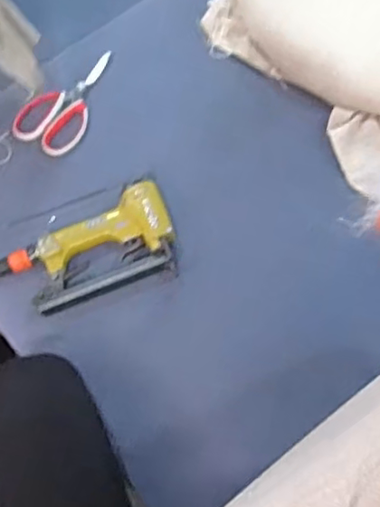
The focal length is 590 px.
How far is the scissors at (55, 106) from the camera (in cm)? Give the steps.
Edges: (12, 122), (112, 59)
Physical span across the view ≈ 17.4 cm
Span in pixels = sqrt((112 - 12)^2 + (122 - 59)^2) = 118 px
Depth = focal length * physical span / span in pixels = 590 * 17.4 / 118 = 87.0 cm
